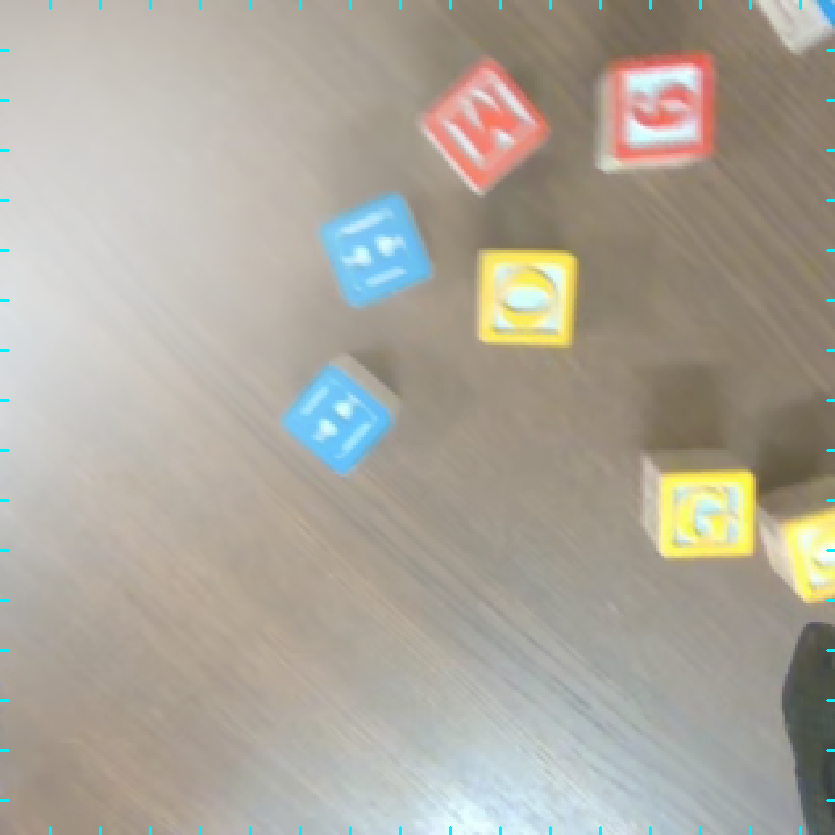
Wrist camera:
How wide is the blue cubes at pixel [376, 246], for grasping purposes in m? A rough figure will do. 0.03
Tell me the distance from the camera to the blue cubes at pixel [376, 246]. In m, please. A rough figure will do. 0.25
